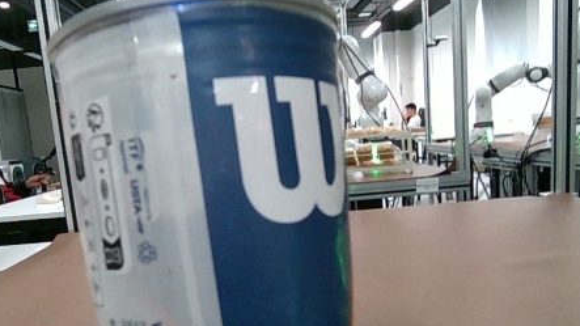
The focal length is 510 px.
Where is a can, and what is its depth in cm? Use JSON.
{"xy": [202, 108], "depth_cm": 9.7}
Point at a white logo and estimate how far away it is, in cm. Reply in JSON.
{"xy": [286, 206], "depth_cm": 10.4}
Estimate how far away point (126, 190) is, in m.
0.10
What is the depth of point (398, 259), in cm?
76.4
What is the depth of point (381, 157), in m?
2.09
